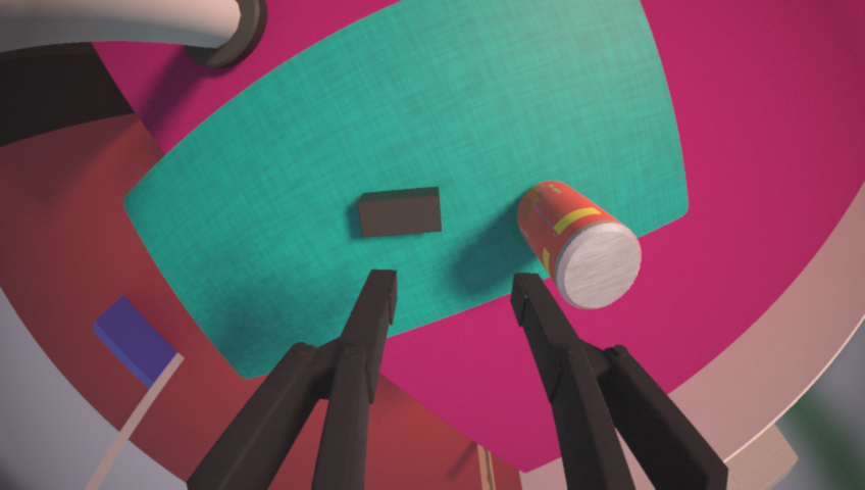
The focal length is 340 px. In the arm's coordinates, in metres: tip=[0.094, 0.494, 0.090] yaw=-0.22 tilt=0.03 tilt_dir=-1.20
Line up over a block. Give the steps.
Block: at (400, 211)
Where the gripper would land: (441, 183)
Gap right in the picture ≈ -0.035 m
Gap up in the picture ≈ -0.017 m
Picture right, in the arm's axes = (cos(yaw), sin(yaw)) = (cos(-0.22), sin(-0.22)) = (0.976, -0.218)
Picture up, in the arm's axes = (-sin(yaw), cos(yaw)) = (0.218, 0.976)
Move = gap right * picture right + gap up * picture up = -0.035 * (0.976, -0.218) + (-0.017) * (0.218, 0.976) = (-0.038, -0.009) m
Goal = tip + move = (0.094, 0.494) + (-0.038, -0.009) = (0.056, 0.485) m
Distance to move = sqrt((-0.038)^2 + (-0.009)^2) = 0.039 m
Lined up to begin with (within 0.02 m)? 0.039 >= 0.02, so no
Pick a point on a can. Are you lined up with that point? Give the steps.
Can: at (578, 245)
Where the gripper would land: (441, 183)
Gap right in the picture ≈ 0.082 m
Gap up in the picture ≈ -0.005 m
Picture right, in the arm's axes = (cos(yaw), sin(yaw)) = (cos(-0.22), sin(-0.22)) = (0.976, -0.218)
Picture up, in the arm's axes = (-sin(yaw), cos(yaw)) = (0.218, 0.976)
Move = gap right * picture right + gap up * picture up = 0.082 * (0.976, -0.218) + (-0.005) * (0.218, 0.976) = (0.079, -0.023) m
Goal = tip + move = (0.094, 0.494) + (0.079, -0.023) = (0.173, 0.471) m
Distance to move = sqrt(0.079^2 + (-0.023)^2) = 0.082 m
Lined up (within 0.02 m)? 0.082 >= 0.02, so no
